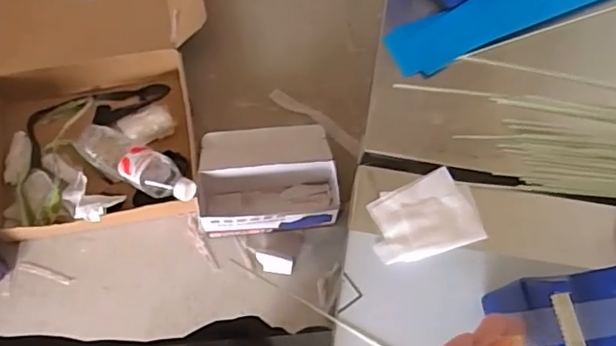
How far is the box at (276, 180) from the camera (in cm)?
87.5
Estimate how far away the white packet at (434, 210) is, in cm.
42.4
